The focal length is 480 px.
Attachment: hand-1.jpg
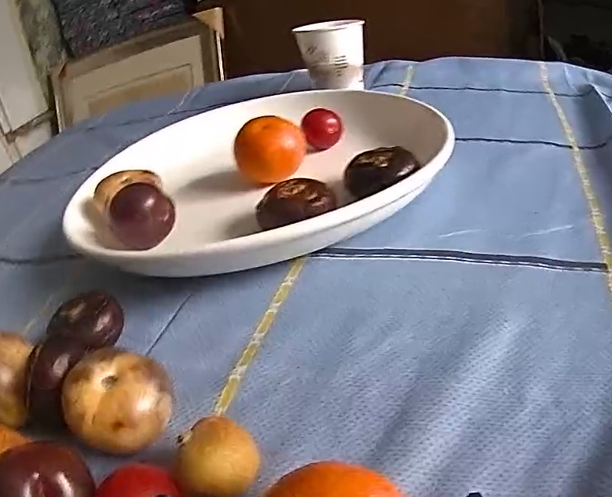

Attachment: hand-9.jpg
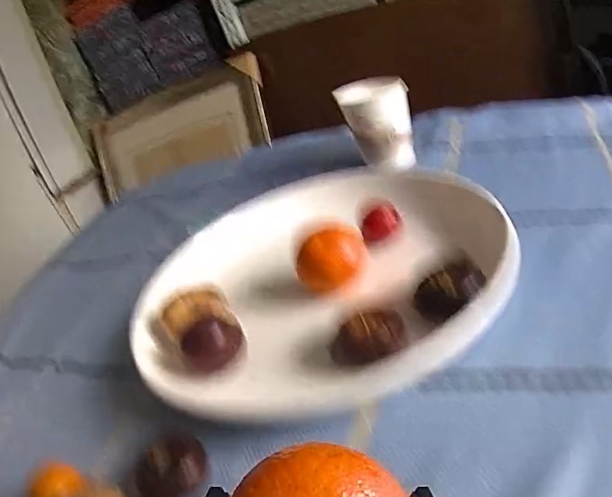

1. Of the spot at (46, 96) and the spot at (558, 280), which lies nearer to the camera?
the spot at (558, 280)
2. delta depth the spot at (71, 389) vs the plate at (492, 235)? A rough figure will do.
6 centimeters
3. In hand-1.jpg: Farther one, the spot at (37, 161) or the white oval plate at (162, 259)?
the spot at (37, 161)
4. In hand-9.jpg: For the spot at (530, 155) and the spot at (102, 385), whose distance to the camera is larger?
the spot at (530, 155)
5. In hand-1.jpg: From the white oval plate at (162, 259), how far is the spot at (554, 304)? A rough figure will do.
17 centimeters
